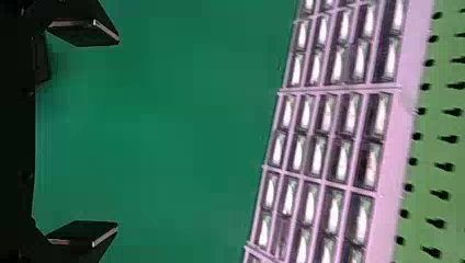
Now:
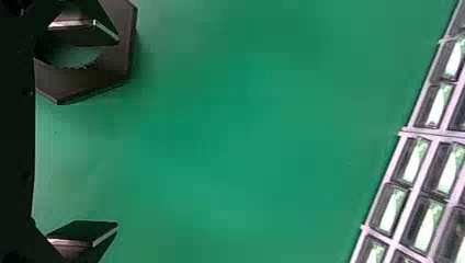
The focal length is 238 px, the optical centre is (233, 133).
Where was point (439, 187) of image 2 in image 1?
[302, 126]
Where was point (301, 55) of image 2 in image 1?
[193, 41]
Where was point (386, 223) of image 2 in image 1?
[277, 158]
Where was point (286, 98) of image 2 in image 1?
[187, 77]
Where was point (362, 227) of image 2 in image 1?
[263, 167]
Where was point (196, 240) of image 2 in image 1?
[135, 206]
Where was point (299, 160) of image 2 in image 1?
[207, 125]
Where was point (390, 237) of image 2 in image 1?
[280, 167]
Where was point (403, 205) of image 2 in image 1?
[285, 143]
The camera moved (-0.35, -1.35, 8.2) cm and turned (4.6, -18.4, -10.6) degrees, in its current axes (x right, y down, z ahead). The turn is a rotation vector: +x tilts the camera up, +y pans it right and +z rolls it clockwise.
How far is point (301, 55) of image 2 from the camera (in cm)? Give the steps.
Match in image 1: (193, 41)
Lens distortion: small
Corrected for the turn = (193, 41) rotated by (-4.6, 18.4, 10.6) degrees = (285, 63)
Shift in x = 285 - 301 = -16 px
Pixels from centre = 285 - 233 = 52 px
Depth = (focal length * move right - pixels from centre * move ahead) / shift = (238 * (-0.35) - 52 * 8.2) / (-16) = (-83.3 - 426.4) / (-16) = -509.7 / (-16) = 31.9 cm
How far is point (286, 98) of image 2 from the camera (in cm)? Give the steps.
Match in image 1: (187, 77)
Lens distortion: small
Corrected for the turn = (187, 77) rotated by (-4.6, 18.4, 10.6) degrees = (273, 97)
Shift in x = 273 - 286 = -13 px
Pixels from centre = 273 - 233 = 40 px
Depth = (focal length * move right - pixels from centre * move ahead) / shift = (238 * (-0.35) - 40 * 8.2) / (-13) = (-83.3 - 328) / (-13) = -411.3 / (-13) = 31.6 cm
